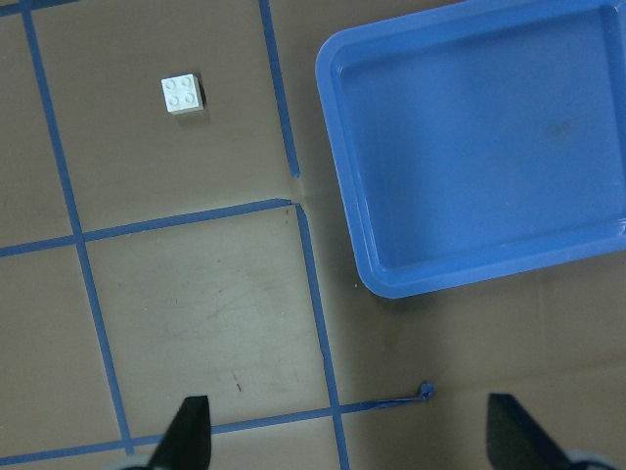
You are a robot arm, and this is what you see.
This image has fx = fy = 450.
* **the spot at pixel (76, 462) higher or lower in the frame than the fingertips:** lower
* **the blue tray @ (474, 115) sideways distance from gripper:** 14.8 cm to the right
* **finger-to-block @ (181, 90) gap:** 38.1 cm
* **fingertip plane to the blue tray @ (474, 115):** 32.4 cm
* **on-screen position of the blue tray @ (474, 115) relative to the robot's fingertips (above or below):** above
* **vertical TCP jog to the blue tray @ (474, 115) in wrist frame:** 14.7 cm up
